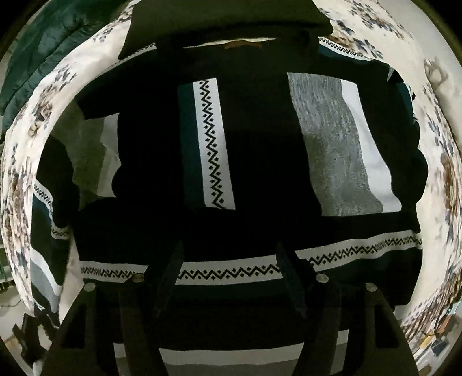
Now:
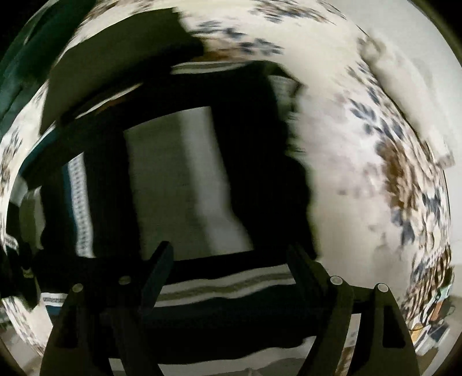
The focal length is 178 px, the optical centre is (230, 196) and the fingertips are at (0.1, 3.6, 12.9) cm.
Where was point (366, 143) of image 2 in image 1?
[435, 151]
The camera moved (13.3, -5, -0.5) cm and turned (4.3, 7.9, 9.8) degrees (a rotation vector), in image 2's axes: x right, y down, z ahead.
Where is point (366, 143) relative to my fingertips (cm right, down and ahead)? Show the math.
Match in image 1: (435, 151)
Lens distortion: too large to triangulate
Depth ≈ 20.7 cm
Right of the camera ≈ 21.1 cm
Down from the camera ≈ -8.2 cm
From the fingertips = (right, down, depth) − fingertips = (21.1, -8.2, 20.7) − (0.1, 3.6, 12.9) = (21.0, -11.8, 7.8) cm
If I closed now, would that point be between the fingertips? no
